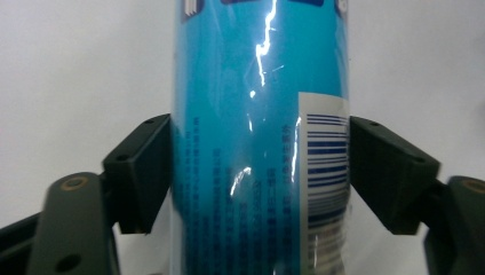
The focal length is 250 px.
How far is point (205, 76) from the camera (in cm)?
7.0
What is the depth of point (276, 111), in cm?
6.6
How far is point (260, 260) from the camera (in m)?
0.065
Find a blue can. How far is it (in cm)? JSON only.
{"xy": [260, 114], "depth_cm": 6.6}
